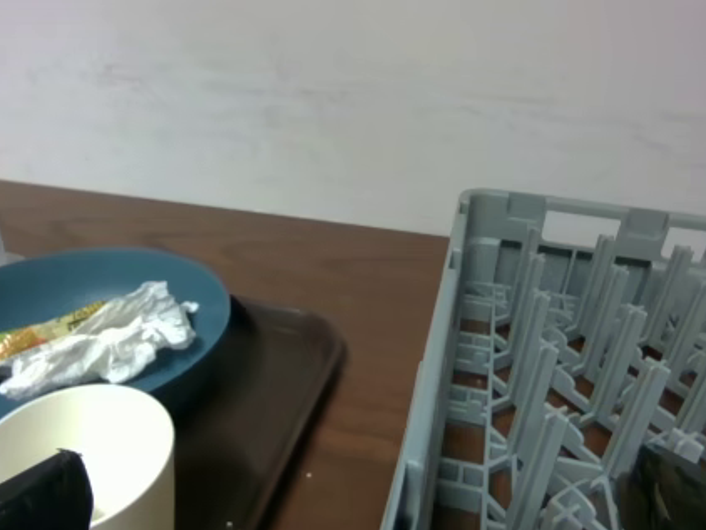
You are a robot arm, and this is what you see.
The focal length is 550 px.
Work out how far the gripper fingertips are from the white cup near x=102, y=420. Measure in inches. Tell me briefly.
The white cup near x=102, y=420 is 7.0 inches away.
